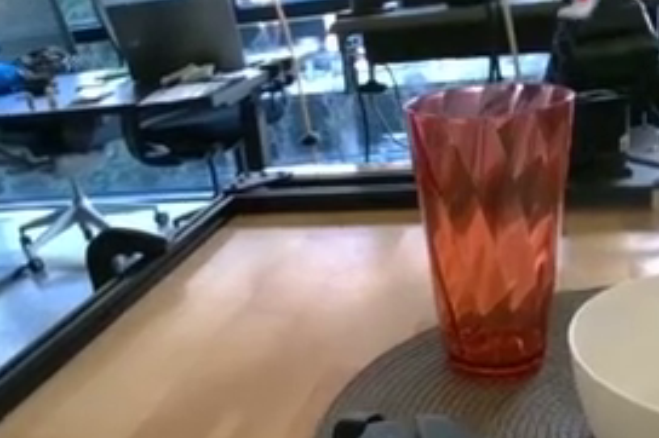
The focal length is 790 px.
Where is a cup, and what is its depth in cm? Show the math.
Location: (497, 216)
Edges: (490, 85), (490, 376)
Span in pixels = 376 - 85 = 291 px
Physical span ≈ 16.7 cm
Depth = focal length × physical span / span in pixels = 790 × 16.7 / 291 = 45.3 cm
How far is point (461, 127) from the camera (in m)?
0.402
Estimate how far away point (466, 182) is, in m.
0.415
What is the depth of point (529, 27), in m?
1.057
